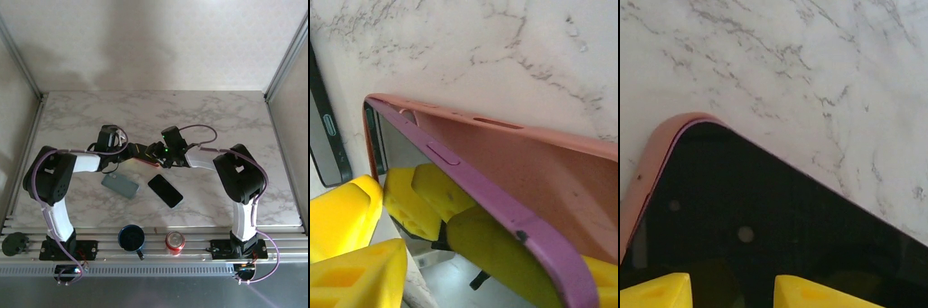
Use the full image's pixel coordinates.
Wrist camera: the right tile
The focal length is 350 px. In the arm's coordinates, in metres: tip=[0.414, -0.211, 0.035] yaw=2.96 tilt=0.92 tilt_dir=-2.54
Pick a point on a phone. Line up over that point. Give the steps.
Phone: at (803, 230)
Spot straight below the gripper: (713, 288)
Error right in the image: about 0.034 m
Error up in the image: about 0.015 m
Image right, in the arm's axes = (cos(yaw), sin(yaw)) = (cos(2.96), sin(2.96)) = (-0.984, 0.181)
Image up, in the arm's axes = (-sin(yaw), cos(yaw)) = (-0.181, -0.984)
Move = error right * image right + error up * image up = 0.034 * (-0.984, 0.181) + 0.015 * (-0.181, -0.984) = (-0.036, -0.009) m
Target = tip + move = (0.414, -0.211) + (-0.036, -0.009) = (0.378, -0.220) m
Length of the move = sqrt((-0.036)^2 + (-0.009)^2) = 0.037 m
Lined up before the move (within 0.02 m)? 0.037 >= 0.02, so no
